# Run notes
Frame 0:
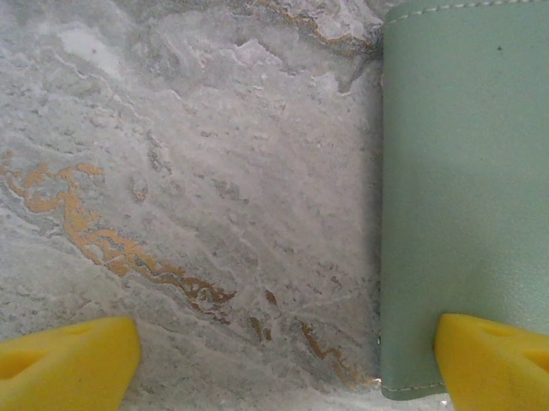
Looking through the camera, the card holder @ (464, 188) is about three inches away.
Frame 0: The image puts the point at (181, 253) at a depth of four inches.
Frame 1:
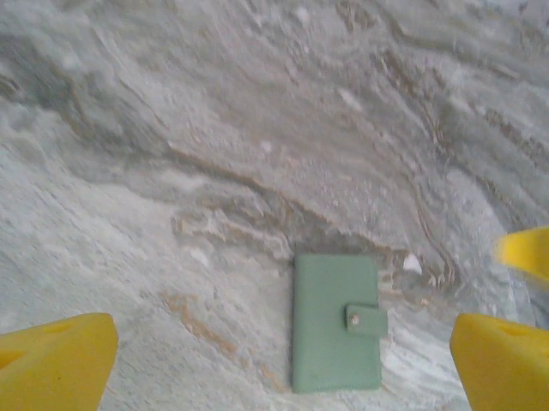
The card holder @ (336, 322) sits eleven inches from the camera.
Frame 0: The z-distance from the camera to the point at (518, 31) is three inches.
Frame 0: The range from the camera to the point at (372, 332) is four inches.
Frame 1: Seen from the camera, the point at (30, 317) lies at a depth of nine inches.
